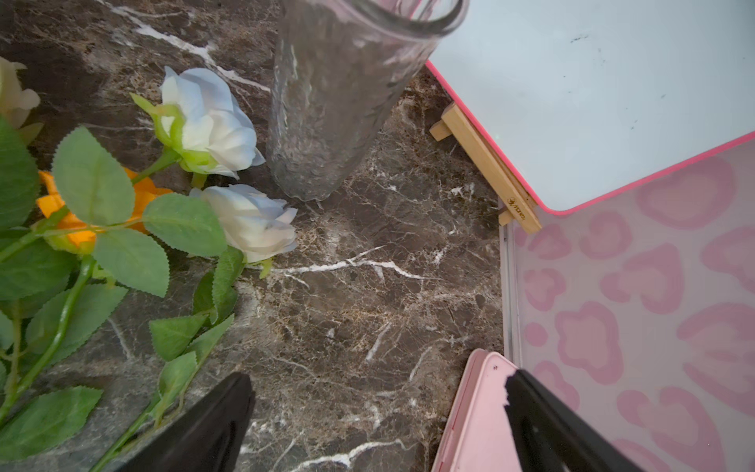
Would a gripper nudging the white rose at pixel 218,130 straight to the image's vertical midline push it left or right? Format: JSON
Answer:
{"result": "right"}
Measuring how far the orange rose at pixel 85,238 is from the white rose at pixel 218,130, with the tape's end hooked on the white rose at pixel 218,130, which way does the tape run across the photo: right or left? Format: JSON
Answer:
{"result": "left"}
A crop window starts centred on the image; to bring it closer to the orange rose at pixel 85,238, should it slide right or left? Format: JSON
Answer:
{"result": "left"}
